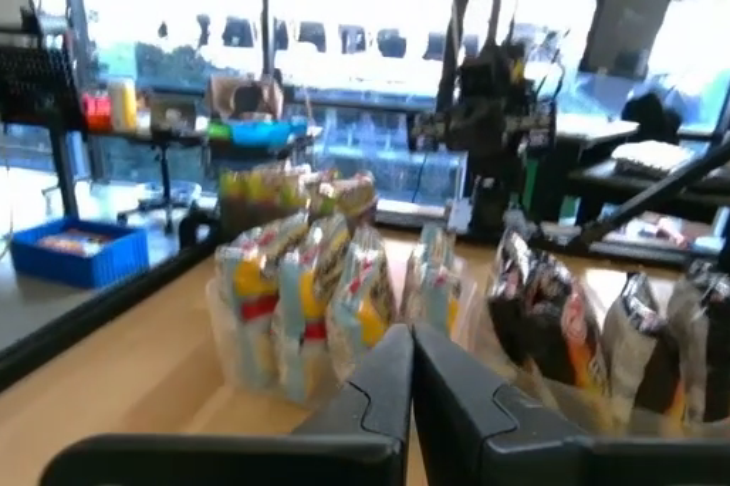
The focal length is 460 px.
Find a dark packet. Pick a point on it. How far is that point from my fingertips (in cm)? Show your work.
Where the fingertips would meet: at (407, 341), depth ≈ 11.0 cm
Dark packet: at (636, 340), depth ≈ 28.6 cm
Forward = object depth - fingertip depth = 28.6 - 11.0 = 17.6 cm
Right of the fingertips ≈ 16.0 cm
Down from the fingertips ≈ 3.1 cm
Straight-line distance = √(forward² + right² + down²) = √(17.6² + 16.0² + 3.1²) = 24.0 cm
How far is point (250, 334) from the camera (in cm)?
34.4
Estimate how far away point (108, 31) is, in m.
3.53
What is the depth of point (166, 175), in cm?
335.6
